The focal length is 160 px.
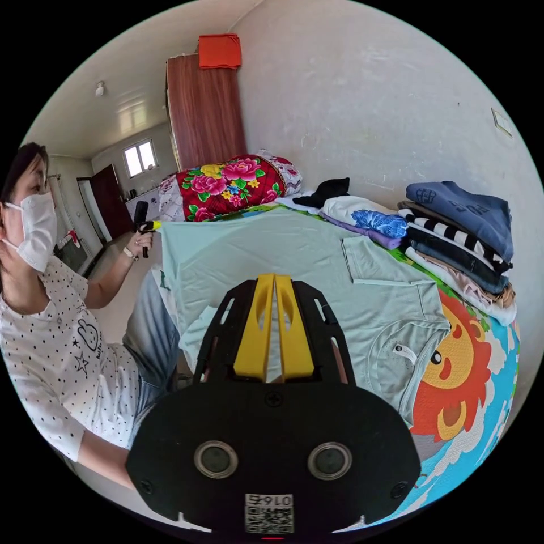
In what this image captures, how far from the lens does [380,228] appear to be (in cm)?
56.6

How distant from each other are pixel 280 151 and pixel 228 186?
756mm

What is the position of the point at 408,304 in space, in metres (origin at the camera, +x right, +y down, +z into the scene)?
(0.389, 0.079, 0.360)

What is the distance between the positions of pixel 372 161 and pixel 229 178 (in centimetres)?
106.6

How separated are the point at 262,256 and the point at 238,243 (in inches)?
6.47

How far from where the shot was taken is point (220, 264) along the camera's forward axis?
0.612m

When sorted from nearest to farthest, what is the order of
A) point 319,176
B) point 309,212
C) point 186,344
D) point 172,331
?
point 186,344
point 172,331
point 309,212
point 319,176

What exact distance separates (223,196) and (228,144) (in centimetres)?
111.7

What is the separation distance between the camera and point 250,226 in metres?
0.849

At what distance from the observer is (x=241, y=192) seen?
1087 mm

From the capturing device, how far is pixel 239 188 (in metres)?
1.091

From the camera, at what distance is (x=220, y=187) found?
1057mm

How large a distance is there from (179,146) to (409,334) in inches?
90.42

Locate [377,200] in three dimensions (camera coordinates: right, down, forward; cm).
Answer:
(70.5, -52.0, 88.1)

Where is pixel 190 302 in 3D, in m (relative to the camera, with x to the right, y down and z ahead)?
(-0.277, 0.082, 0.478)

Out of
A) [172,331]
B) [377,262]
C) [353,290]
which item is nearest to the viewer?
[353,290]

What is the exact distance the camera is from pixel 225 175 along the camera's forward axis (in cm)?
112.4

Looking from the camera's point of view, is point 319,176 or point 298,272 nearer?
point 298,272

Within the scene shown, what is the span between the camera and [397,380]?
22.4 cm

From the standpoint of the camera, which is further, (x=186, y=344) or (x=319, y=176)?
(x=319, y=176)

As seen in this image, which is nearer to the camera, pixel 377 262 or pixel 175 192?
pixel 377 262

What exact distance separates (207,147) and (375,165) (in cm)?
173.0

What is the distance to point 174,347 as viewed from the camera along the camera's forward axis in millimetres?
654
